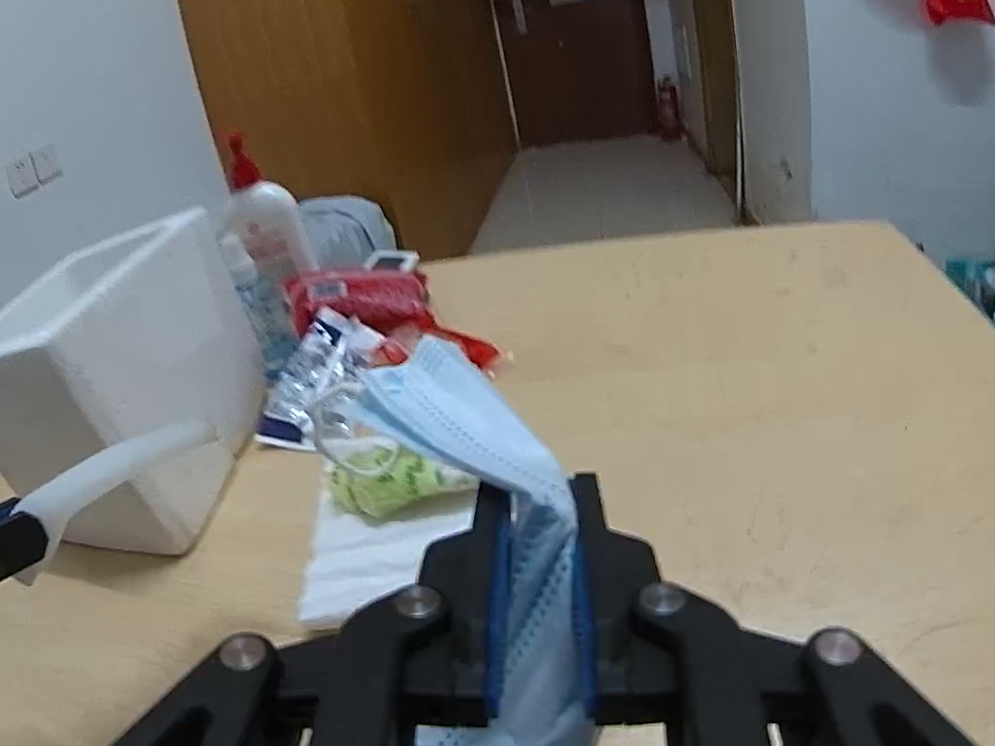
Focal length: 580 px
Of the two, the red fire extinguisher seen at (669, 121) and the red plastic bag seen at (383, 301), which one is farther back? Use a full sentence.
For the red fire extinguisher seen at (669, 121) versus the red plastic bag seen at (383, 301), the deeper object is the red fire extinguisher.
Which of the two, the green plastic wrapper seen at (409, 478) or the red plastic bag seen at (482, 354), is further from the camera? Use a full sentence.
Checking the green plastic wrapper seen at (409, 478) against the red plastic bag seen at (482, 354), the farther from the camera turns out to be the red plastic bag.
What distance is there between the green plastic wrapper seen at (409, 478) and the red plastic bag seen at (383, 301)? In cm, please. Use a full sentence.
The estimated distance from the red plastic bag seen at (383, 301) to the green plastic wrapper seen at (409, 478) is 19.3 cm.
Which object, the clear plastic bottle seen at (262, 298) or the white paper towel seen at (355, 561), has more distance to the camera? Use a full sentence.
Of the clear plastic bottle seen at (262, 298) and the white paper towel seen at (355, 561), the one sitting further away is the clear plastic bottle.
